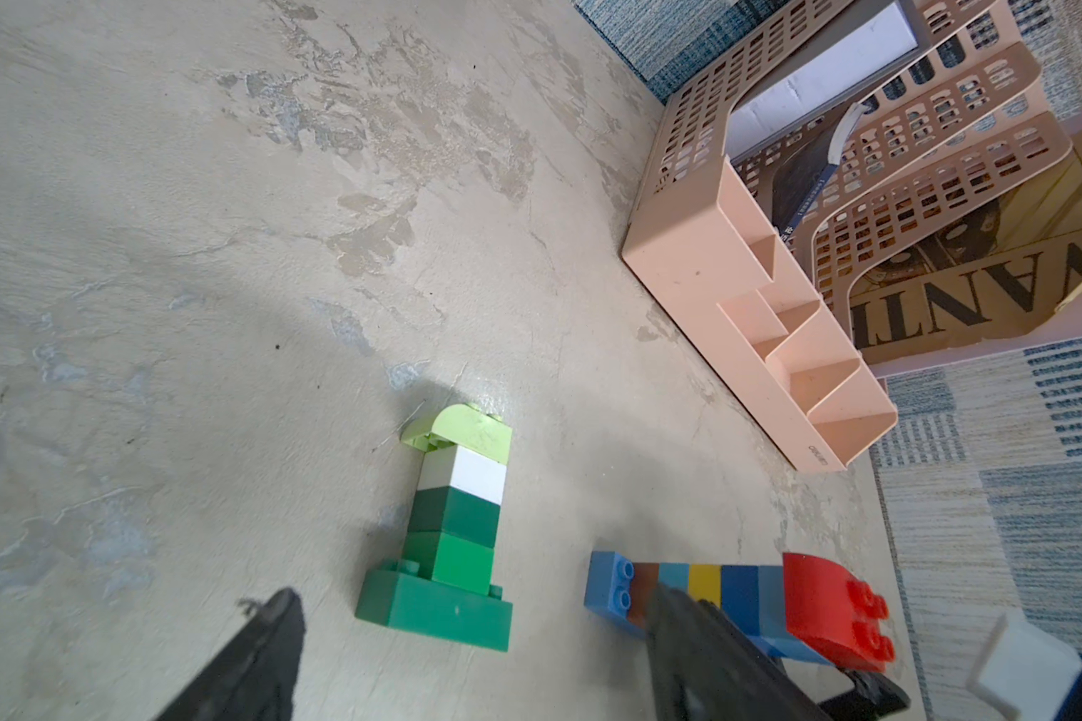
Determine whether the red lego brick @ (833, 607) is wider than 1.8 cm.

Yes.

Need depth of the red lego brick @ (833, 607) from the camera.

20.3 cm.

